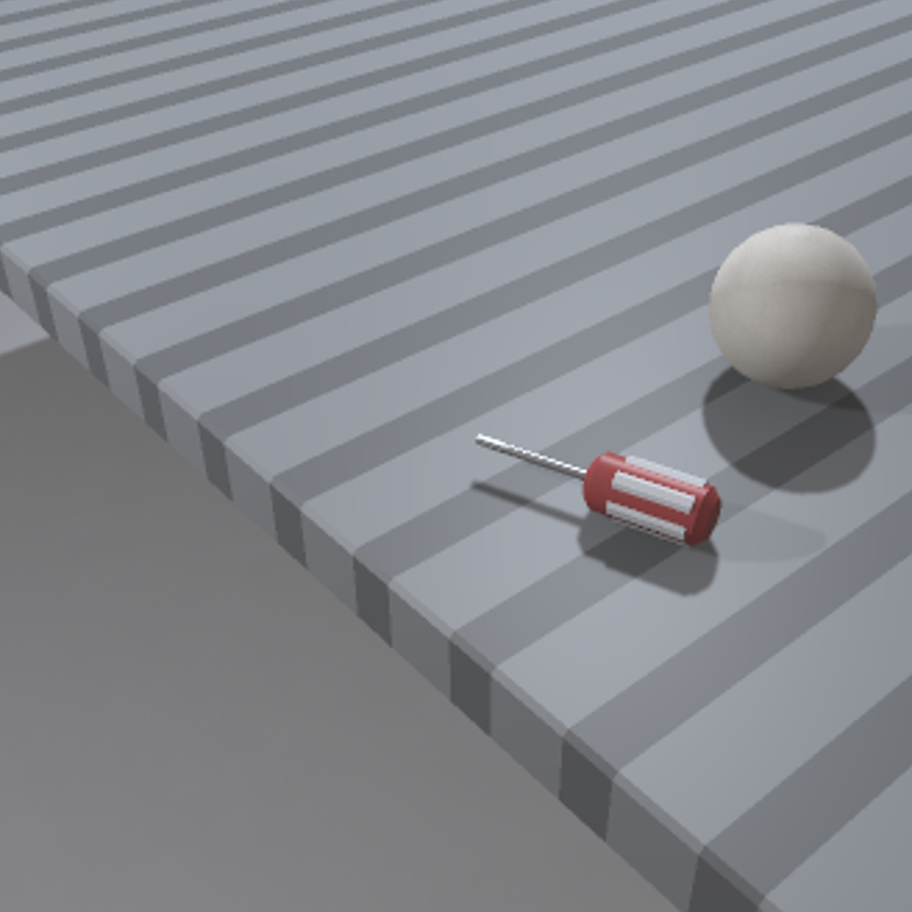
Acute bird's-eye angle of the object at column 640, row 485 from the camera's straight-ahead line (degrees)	59
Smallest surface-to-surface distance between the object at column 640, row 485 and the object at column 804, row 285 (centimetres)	6.3
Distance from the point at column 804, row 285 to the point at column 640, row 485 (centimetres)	9.4
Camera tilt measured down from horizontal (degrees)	37
